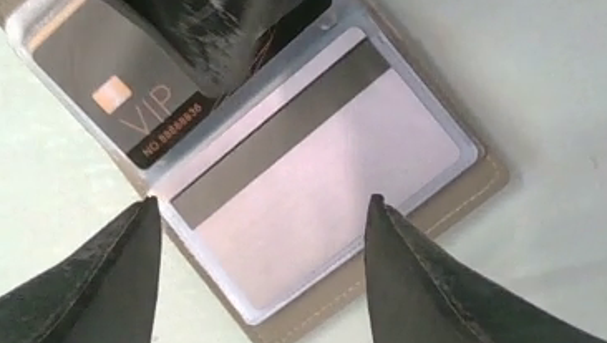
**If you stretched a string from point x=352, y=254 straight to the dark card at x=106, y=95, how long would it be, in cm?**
Approximately 9.6 centimetres

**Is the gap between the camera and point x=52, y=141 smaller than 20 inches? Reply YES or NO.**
YES

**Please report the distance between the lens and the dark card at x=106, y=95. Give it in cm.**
Approximately 22.9 centimetres

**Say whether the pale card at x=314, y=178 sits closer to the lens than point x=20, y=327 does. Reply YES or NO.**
NO

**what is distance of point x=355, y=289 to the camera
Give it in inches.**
Approximately 9.7 inches

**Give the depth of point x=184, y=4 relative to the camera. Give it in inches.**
Approximately 6.7 inches

